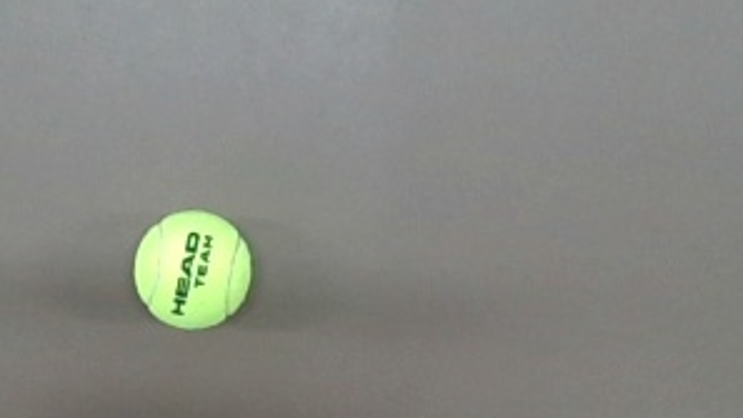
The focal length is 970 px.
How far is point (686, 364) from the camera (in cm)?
59.8
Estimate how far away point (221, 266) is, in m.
0.526
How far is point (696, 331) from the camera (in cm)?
59.5
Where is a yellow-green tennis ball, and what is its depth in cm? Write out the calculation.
Pixel: (193, 261)
Opposite edges: (193, 211), (193, 329)
Size in the image = 329 - 211 = 118 px
Physical size ≈ 6.5 cm
Depth = focal length × physical size / size in the image = 970 × 6.5 / 118 = 53.4 cm
